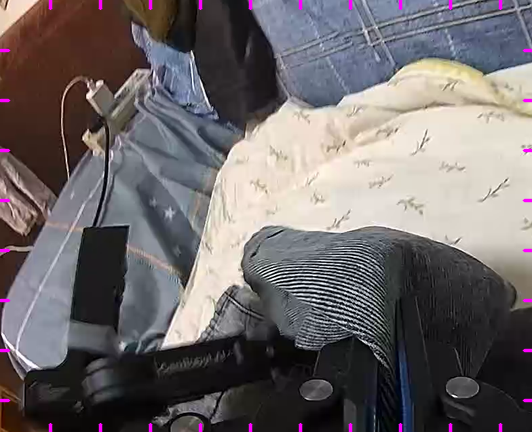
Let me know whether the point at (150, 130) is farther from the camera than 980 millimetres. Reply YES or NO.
NO.
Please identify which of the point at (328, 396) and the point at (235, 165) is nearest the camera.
The point at (328, 396).
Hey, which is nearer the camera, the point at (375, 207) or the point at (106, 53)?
The point at (375, 207).
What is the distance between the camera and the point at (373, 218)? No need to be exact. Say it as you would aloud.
Three hundred thirty-nine millimetres.
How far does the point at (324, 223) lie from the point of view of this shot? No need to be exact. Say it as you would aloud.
Three hundred eighty-two millimetres.
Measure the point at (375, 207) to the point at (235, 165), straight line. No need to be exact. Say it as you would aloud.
Two hundred forty-nine millimetres.
